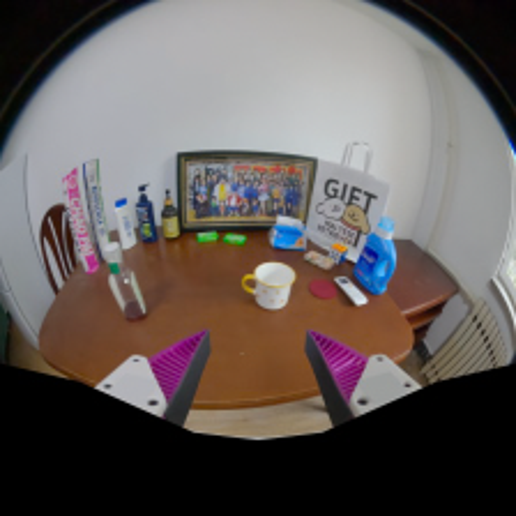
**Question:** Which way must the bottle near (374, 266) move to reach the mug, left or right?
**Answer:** left

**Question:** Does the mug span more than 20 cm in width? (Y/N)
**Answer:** N

